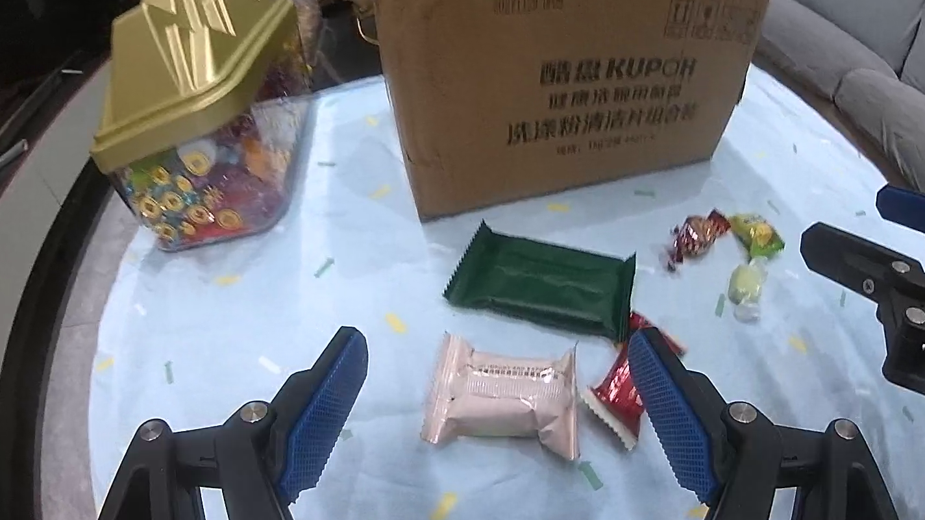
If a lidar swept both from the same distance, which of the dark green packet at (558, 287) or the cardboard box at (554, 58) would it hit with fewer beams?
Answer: the dark green packet
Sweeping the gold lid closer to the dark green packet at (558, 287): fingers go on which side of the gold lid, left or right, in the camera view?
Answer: left
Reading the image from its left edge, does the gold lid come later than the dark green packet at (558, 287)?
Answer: no
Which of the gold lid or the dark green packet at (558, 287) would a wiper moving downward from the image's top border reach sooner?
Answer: the gold lid
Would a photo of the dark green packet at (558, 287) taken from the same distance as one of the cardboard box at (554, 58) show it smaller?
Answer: yes
